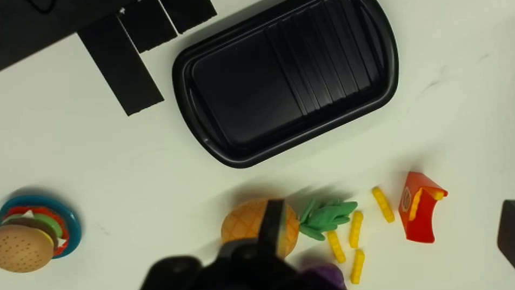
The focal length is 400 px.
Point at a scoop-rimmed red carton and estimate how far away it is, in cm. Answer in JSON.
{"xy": [424, 214], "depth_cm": 50.7}
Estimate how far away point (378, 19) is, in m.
0.451
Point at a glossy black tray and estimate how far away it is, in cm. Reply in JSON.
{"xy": [246, 96], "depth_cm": 47.9}
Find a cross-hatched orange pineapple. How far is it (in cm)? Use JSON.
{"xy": [245, 222], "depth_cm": 47.9}
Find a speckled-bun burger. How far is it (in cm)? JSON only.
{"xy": [21, 248], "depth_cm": 47.3}
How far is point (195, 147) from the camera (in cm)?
50.8
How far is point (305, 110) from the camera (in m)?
0.490
